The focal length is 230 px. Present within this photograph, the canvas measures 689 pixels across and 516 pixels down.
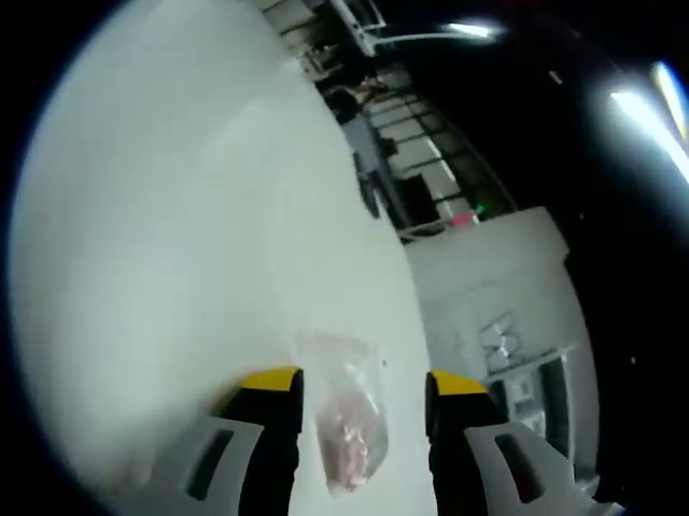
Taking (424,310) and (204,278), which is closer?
(204,278)

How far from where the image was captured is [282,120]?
201mm

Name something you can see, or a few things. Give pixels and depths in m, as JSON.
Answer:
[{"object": "bag", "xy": [348, 419], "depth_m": 0.138}]

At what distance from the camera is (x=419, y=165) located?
3.937 m

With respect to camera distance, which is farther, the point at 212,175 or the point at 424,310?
the point at 424,310

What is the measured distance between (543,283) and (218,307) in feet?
9.649

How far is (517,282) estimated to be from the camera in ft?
7.087

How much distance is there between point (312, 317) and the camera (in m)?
0.162

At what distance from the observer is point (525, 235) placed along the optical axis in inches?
88.54

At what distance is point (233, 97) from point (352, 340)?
24.6cm

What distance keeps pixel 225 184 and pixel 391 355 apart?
30.4cm

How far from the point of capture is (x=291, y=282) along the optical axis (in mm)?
150

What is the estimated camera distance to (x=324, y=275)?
0.656 feet

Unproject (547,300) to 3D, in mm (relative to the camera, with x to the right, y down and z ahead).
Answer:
(2162, 373, 1940)

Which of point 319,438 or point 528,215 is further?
point 528,215

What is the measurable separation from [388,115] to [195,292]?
18.893 feet

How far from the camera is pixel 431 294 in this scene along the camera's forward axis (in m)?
2.514

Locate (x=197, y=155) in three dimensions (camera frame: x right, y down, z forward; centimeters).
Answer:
(-8.8, -6.2, 9.0)
